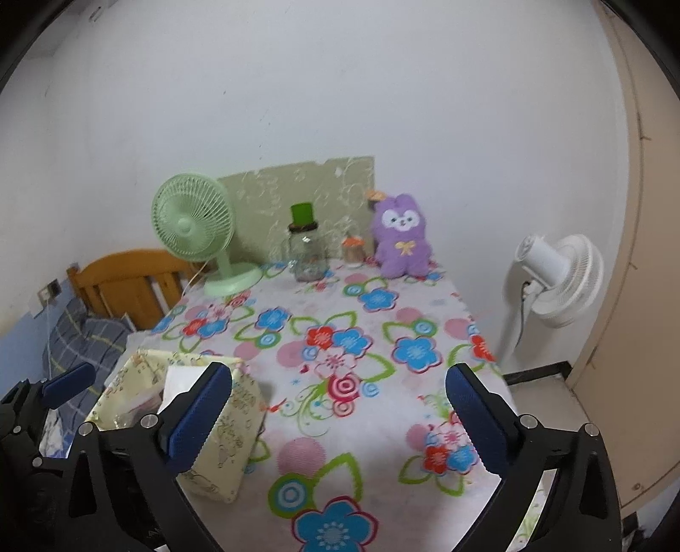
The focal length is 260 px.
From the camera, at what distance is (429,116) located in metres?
0.544

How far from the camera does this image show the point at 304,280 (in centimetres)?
64.5

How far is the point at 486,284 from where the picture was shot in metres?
0.769

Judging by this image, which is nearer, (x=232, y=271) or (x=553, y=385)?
(x=232, y=271)

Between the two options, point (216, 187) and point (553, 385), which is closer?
point (216, 187)

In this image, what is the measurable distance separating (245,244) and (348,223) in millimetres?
319

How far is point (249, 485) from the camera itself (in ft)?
0.742

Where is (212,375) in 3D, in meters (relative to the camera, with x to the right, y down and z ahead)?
(-0.052, 0.035, 0.096)

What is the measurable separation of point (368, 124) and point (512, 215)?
503 millimetres

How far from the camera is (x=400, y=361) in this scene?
1.258 ft

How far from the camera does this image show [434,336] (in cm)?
42.4

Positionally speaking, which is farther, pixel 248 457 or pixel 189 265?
pixel 189 265

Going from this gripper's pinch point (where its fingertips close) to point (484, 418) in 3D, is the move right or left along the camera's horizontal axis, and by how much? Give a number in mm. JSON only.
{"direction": "right", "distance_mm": 50}

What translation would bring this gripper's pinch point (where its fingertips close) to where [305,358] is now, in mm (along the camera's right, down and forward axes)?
(-54, 73, 283)

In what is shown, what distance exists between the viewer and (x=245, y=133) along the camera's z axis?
1.939ft

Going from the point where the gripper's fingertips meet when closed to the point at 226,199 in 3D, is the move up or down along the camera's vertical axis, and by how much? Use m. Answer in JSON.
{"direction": "up", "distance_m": 0.233}

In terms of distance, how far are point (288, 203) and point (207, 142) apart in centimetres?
31.9

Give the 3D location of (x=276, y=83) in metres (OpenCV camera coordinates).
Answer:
(-0.163, -0.550, 0.517)

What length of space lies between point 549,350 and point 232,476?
1.337 metres

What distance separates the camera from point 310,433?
291mm

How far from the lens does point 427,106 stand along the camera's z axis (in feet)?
1.737

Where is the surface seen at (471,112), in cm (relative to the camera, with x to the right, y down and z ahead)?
(36.3, -48.3, 51.8)

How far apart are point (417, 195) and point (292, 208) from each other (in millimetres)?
338

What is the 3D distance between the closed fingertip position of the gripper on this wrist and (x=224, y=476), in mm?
199

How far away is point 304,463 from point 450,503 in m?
0.171

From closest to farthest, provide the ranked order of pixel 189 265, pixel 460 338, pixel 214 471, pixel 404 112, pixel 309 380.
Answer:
1. pixel 214 471
2. pixel 309 380
3. pixel 460 338
4. pixel 404 112
5. pixel 189 265

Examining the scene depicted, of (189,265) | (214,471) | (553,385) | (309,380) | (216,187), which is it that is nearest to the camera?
(214,471)
